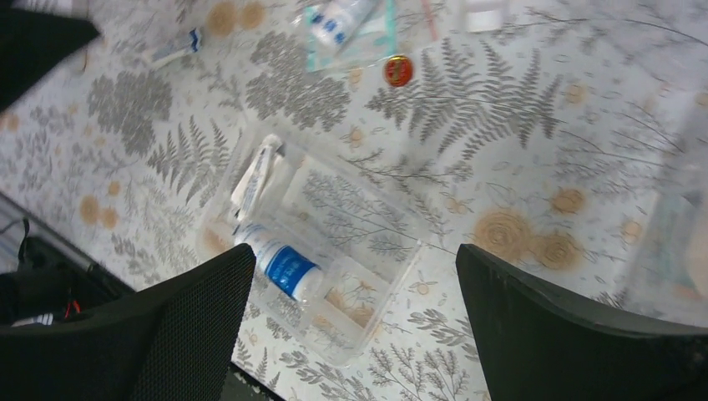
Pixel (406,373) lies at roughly 316 mm from the camera.
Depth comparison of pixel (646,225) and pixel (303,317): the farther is pixel (303,317).
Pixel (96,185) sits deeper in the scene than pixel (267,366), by 100 mm.
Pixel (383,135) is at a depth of 326 mm.
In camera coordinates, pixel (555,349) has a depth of 76 mm.
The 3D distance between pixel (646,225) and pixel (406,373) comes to 219 mm.
